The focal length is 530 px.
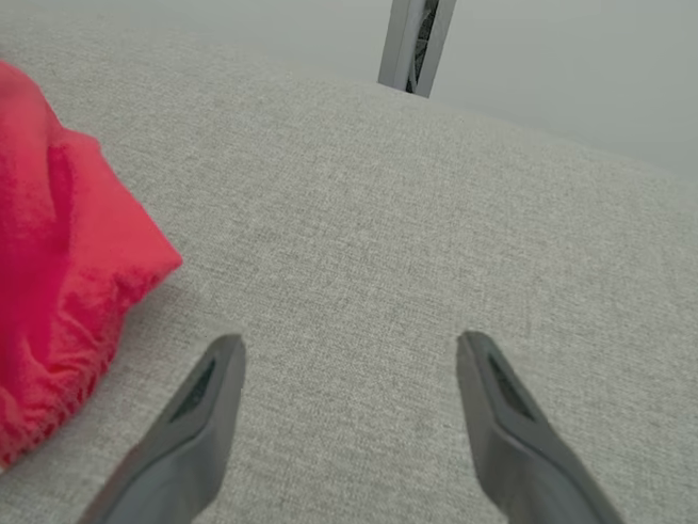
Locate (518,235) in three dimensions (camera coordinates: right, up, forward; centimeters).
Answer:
(7.4, 1.2, 23.0)

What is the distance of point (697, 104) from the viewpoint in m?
0.499

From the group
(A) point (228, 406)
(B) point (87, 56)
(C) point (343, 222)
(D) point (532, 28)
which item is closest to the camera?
(A) point (228, 406)

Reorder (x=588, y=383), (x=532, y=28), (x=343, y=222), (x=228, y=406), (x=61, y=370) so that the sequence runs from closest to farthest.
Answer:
(x=228, y=406) < (x=61, y=370) < (x=588, y=383) < (x=343, y=222) < (x=532, y=28)

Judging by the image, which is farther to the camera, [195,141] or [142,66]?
[142,66]

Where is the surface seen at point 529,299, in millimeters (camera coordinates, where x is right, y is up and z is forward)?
(68, -14, 199)

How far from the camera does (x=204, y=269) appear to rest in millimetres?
178

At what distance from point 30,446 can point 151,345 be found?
0.040 m

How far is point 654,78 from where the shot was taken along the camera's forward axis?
1.630 feet

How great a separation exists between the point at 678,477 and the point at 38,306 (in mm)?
184

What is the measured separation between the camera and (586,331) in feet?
0.633

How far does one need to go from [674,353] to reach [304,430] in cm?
14.1

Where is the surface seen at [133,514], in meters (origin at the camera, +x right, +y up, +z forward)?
(-0.027, -0.032, 0.065)

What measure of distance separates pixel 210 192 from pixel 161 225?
2.8cm

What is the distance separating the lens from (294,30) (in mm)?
566

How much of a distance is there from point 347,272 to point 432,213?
58 mm

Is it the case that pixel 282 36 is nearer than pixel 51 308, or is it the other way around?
pixel 51 308

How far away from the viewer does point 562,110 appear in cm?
54.3

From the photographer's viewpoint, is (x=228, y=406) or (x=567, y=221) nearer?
(x=228, y=406)

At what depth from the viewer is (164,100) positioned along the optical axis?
25.8 cm

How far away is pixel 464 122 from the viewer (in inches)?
12.01

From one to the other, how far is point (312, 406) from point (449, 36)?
48.1cm

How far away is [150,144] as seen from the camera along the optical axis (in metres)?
0.227
